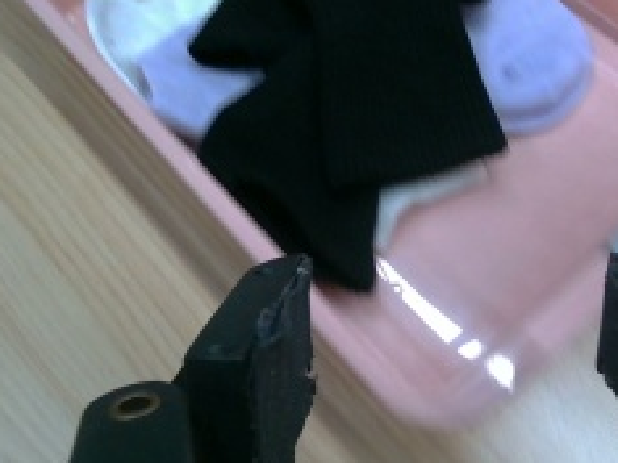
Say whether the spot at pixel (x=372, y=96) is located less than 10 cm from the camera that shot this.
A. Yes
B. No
B. No

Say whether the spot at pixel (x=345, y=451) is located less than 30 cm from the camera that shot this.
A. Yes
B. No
A. Yes

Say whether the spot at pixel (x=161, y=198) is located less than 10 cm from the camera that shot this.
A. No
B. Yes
A. No

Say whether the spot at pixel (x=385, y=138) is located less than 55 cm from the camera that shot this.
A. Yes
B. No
A. Yes

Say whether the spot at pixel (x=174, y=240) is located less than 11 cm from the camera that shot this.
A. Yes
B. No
B. No

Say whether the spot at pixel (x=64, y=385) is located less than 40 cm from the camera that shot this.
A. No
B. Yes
B. Yes

